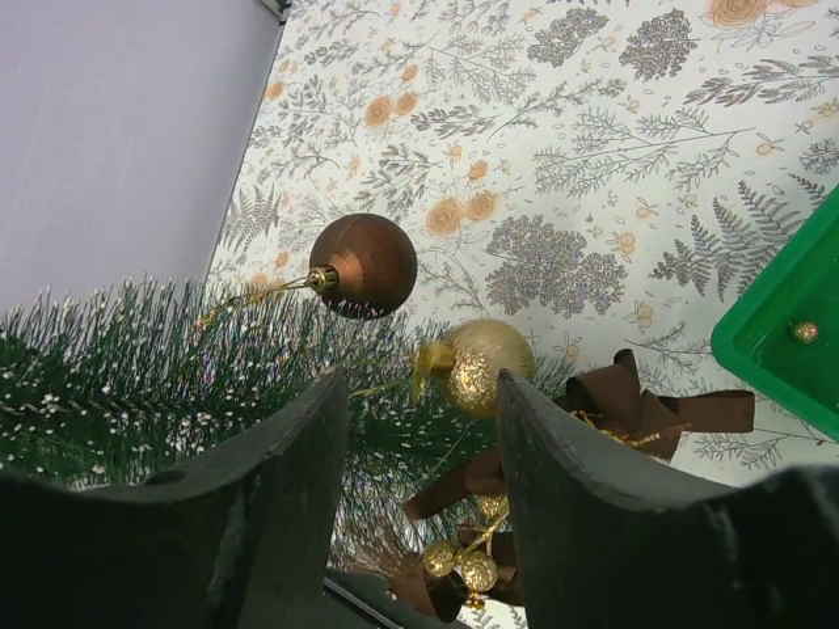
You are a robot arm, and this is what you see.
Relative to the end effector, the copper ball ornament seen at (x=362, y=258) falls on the left.
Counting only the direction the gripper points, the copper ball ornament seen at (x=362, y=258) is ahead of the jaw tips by 75 millimetres.
